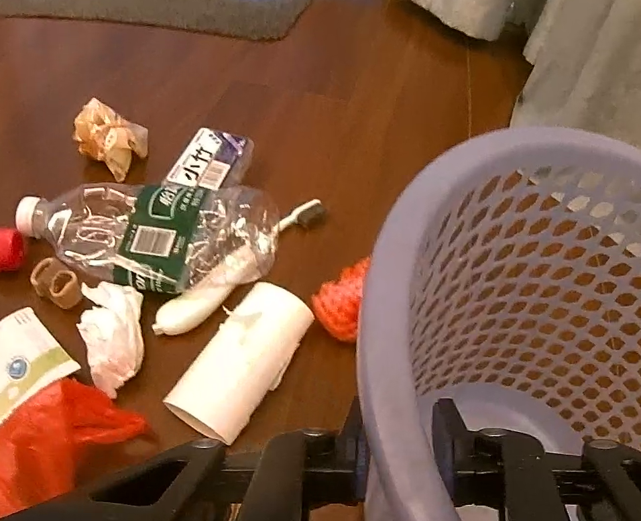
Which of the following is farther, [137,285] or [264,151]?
[264,151]

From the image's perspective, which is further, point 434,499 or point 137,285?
point 137,285

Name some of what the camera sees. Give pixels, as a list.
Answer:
- laundry-style basket (637, 296)

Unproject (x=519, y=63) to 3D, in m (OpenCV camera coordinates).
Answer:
(0.263, -0.274, 0.599)

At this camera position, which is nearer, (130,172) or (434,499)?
(434,499)

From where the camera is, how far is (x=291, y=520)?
0.204 ft

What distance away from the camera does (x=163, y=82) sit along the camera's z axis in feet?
1.70

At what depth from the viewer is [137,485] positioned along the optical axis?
7.2 cm

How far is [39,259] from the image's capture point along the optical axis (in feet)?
1.18

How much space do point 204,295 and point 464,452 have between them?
0.26m

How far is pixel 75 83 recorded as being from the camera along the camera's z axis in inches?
20.60

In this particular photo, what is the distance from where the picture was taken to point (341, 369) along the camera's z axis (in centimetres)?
32.1

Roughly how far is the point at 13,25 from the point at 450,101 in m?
0.72

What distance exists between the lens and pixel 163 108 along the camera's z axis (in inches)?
19.20

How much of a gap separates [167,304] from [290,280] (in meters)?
0.09

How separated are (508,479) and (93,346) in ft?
0.89

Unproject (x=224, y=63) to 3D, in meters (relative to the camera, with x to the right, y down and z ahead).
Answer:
(-0.119, -0.230, 0.544)

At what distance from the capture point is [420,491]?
7.9cm
